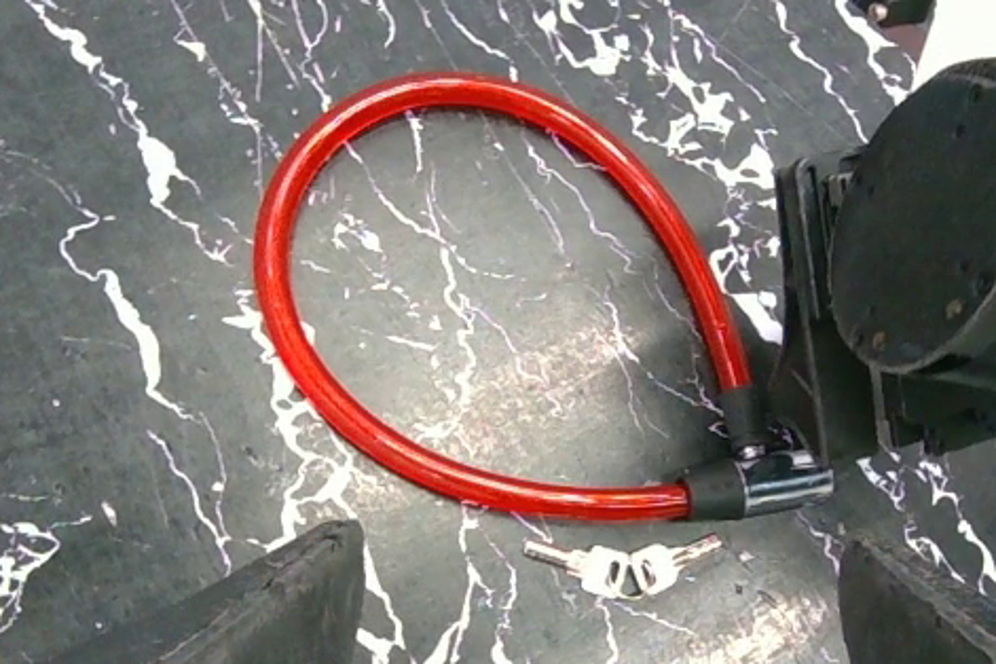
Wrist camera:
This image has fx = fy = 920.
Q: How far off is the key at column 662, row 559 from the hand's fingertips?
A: 0.218 m away.
